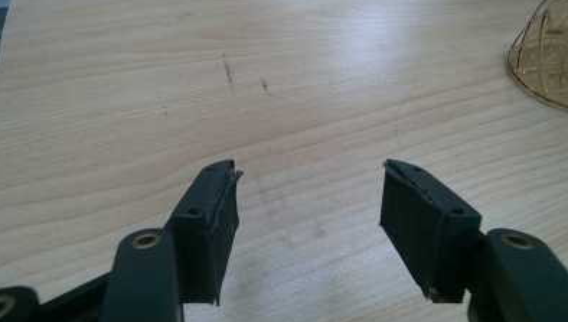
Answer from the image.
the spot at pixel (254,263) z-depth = 141 mm
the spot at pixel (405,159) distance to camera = 174 mm
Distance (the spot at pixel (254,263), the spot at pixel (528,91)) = 203 mm
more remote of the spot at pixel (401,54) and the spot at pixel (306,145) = the spot at pixel (401,54)
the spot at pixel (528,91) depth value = 204 mm
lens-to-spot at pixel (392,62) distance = 218 mm
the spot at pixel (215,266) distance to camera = 76 mm
